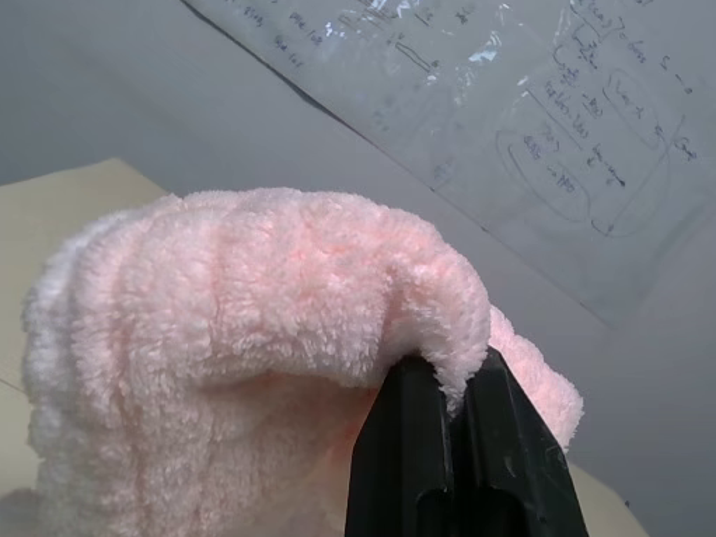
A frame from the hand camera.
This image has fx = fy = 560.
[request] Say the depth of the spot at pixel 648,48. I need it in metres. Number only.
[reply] 1.27
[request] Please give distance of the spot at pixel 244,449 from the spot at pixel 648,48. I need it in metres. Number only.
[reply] 1.46
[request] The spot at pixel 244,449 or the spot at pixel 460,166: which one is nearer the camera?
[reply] spot at pixel 244,449
